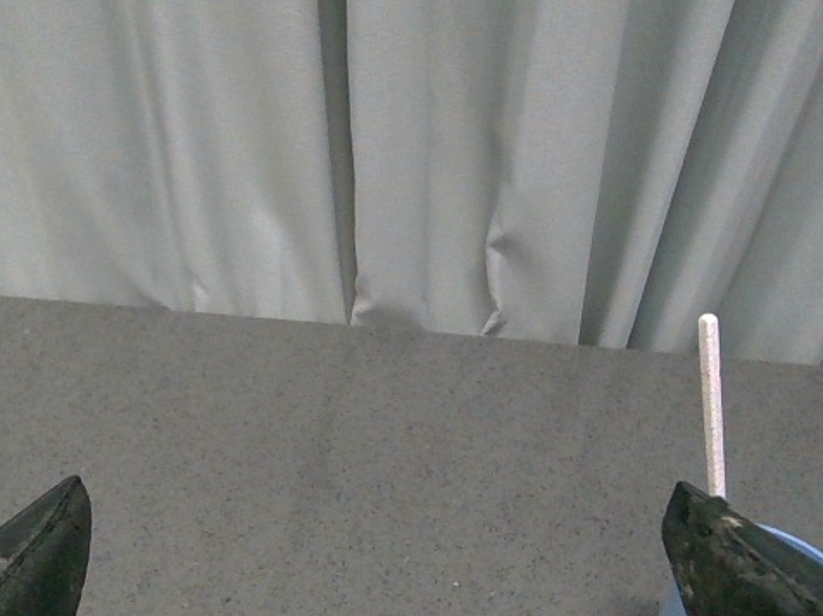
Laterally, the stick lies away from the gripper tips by 15.8cm to the right.
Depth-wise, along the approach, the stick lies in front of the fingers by 18.2cm.
